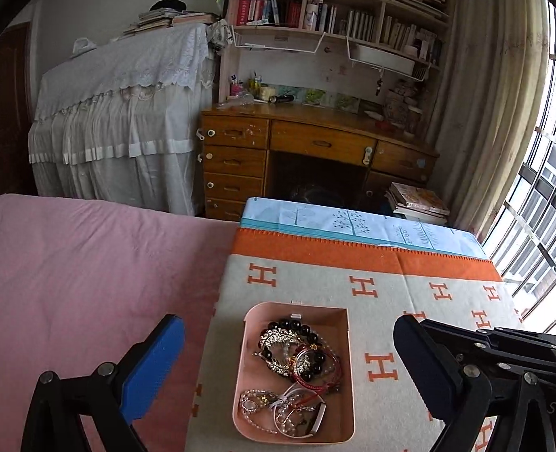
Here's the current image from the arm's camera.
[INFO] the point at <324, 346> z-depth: 302 millimeters
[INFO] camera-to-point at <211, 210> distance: 1403 millimeters
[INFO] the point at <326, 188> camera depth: 1526 millimeters
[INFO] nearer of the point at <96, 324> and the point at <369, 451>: the point at <369, 451>
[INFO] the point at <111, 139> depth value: 1063 millimeters
